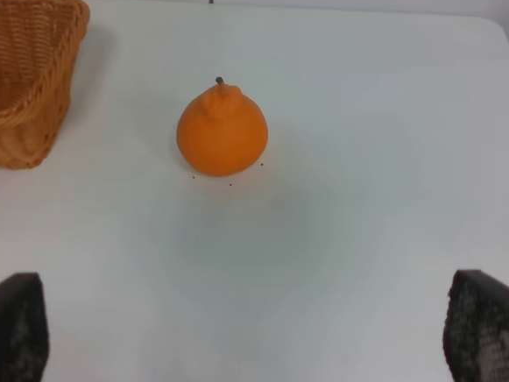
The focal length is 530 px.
the orange width: 8.1 centimetres.
camera-to-orange distance: 45.4 centimetres.
